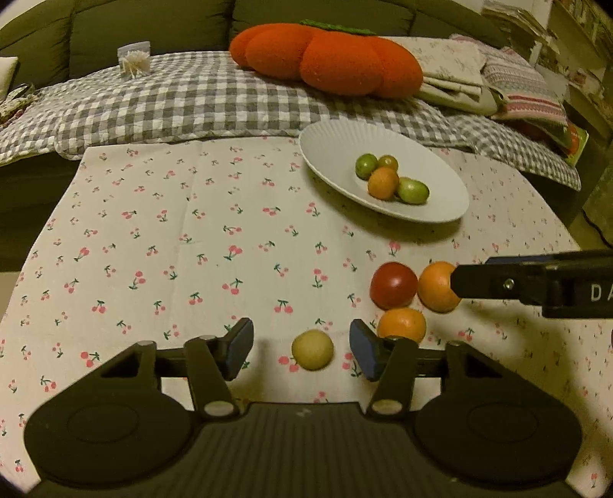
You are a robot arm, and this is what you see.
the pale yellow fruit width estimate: 2.7 centimetres
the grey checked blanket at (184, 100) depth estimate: 34.4 centimetres
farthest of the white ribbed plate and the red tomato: The white ribbed plate
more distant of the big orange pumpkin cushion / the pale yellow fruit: The big orange pumpkin cushion
